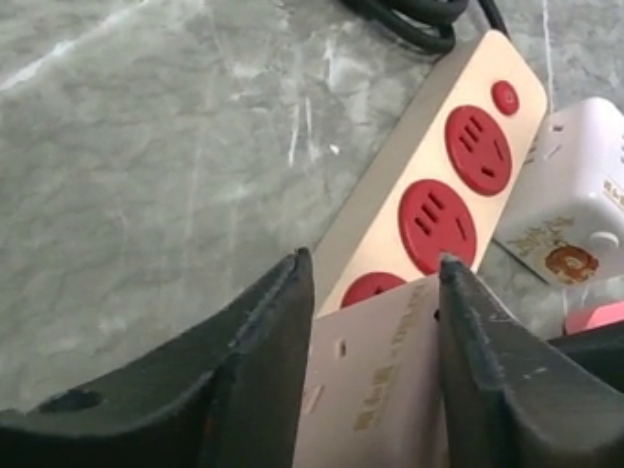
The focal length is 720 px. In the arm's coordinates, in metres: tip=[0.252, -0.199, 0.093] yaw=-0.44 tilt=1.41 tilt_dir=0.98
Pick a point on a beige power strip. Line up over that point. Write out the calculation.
Beige power strip: pixel (430, 196)
Spot straight below the gripper: (181, 343)
Error right in the image ≈ 0.070 m
Error up in the image ≈ 0.061 m
Image right, in the arm's axes = (cos(yaw), sin(yaw)) = (cos(-0.44), sin(-0.44)) = (0.905, -0.426)
Image up, in the arm's axes = (-sin(yaw), cos(yaw)) = (0.426, 0.905)
Move = error right × image right + error up × image up = 0.070 × (0.905, -0.426) + 0.061 × (0.426, 0.905) = (0.089, 0.025) m
New position = tip + move = (0.252, -0.199) + (0.089, 0.025) = (0.341, -0.174) m
Length of the move = √(0.089² + 0.025²) = 0.092 m
Lined up before the move (within 0.02 m)? 0.092 ≥ 0.02, so no
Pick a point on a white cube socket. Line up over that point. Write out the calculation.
White cube socket: pixel (580, 220)
Spot straight below the gripper: (181, 343)
Error right in the image ≈ 0.138 m
Error up in the image ≈ 0.067 m
Image right, in the arm's axes = (cos(yaw), sin(yaw)) = (cos(-0.44), sin(-0.44)) = (0.905, -0.426)
Image up, in the arm's axes = (-sin(yaw), cos(yaw)) = (0.426, 0.905)
Move = error right × image right + error up × image up = 0.138 × (0.905, -0.426) + 0.067 × (0.426, 0.905) = (0.153, 0.002) m
New position = tip + move = (0.252, -0.199) + (0.153, 0.002) = (0.405, -0.197) m
Length of the move = √(0.153² + 0.002²) = 0.153 m
Lined up before the move (within 0.02 m)? 0.153 ≥ 0.02, so no
